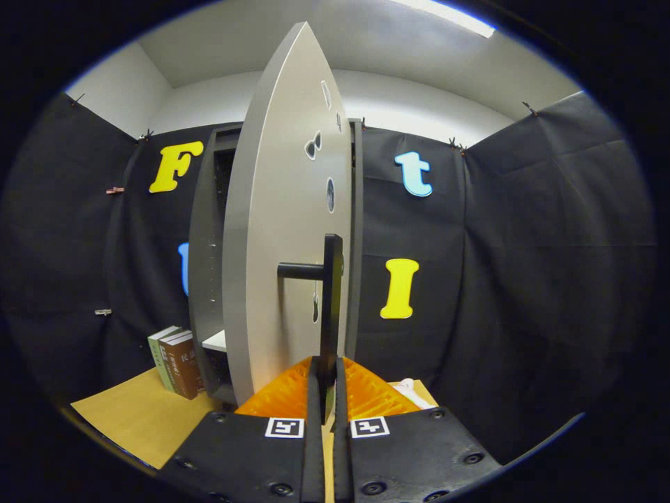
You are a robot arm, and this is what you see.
Between point 175,156 and point 376,397, the one closer to the camera is point 376,397.
The image puts point 229,276 at a depth of 103 mm.
The distance from the camera to point 165,131 is 773 mm.
